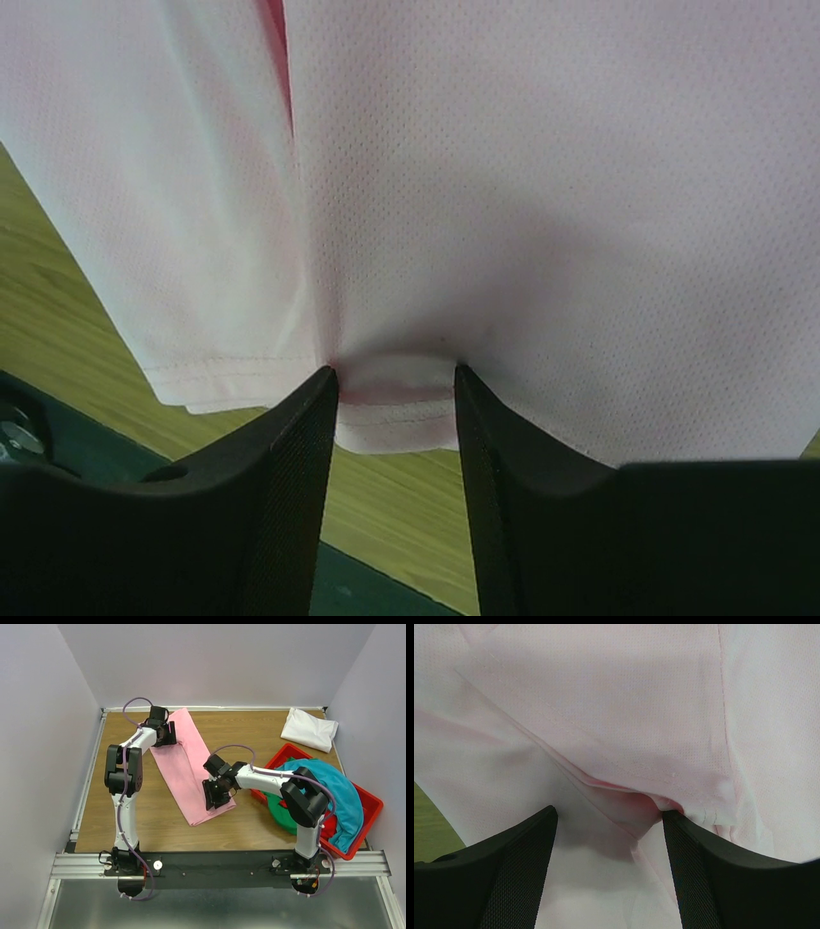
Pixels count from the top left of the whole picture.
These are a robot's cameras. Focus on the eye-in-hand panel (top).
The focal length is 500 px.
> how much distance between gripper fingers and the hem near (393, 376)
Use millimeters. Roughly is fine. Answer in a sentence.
Measured at the fingertips, my distance to the hem near (393, 376) is 11 mm.
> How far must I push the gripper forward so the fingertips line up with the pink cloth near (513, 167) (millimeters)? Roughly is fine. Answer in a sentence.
In the pointing direction, the distance still to close between the jaws and the pink cloth near (513, 167) is 21 mm.
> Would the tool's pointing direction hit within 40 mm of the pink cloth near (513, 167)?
No.
